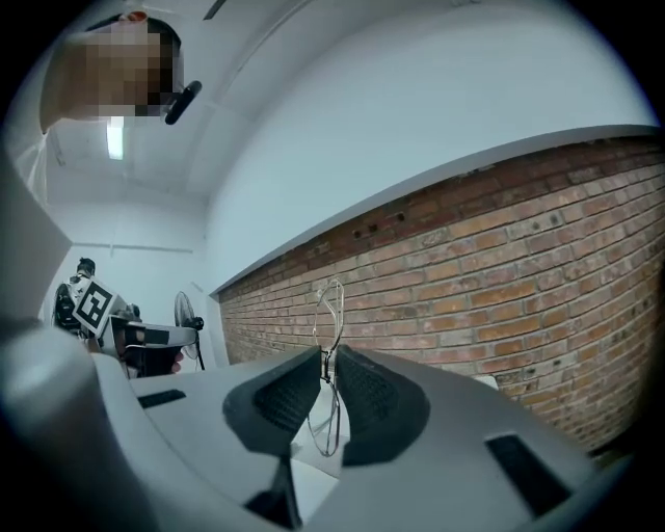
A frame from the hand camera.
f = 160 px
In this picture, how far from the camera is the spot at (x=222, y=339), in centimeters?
about 187.9 centimeters

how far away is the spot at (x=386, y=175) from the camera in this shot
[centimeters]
about 44.8 centimeters

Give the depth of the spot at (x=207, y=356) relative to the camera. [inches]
about 65.7 inches

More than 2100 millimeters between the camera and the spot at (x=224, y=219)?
no

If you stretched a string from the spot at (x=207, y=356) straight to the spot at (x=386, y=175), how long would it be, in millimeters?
about 2765 millimeters

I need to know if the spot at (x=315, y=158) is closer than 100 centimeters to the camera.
yes

